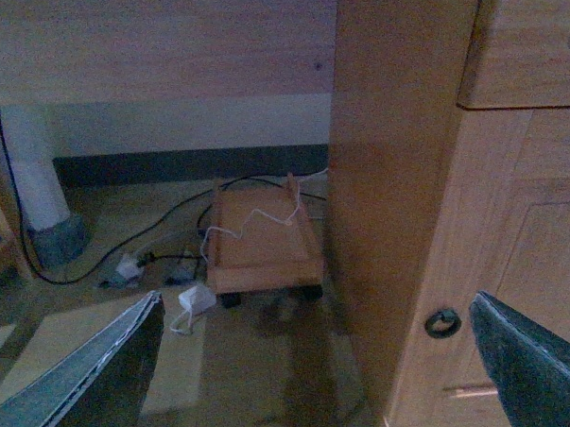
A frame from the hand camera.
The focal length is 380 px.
Estimate, in the real 3D scene, the distance from the cabinet door near (519, 237) to the spot at pixel (49, 295). Report lengths in cm. Just the number. 99.6
Is the gap between the camera and the white adapter near (197, 298) smaller than 200 cm? Answer yes or no. yes
closer one? the small wooden cart near (263, 241) / the cabinet door near (519, 237) cabinet door
From this vantage point, how far off is the spot at pixel (45, 262) in cm? Just the number. 107.3
Need to know how much deeper the spot at pixel (451, 255) is than the spot at pixel (485, 42). Report lengths in cm. Just the number. 9.6
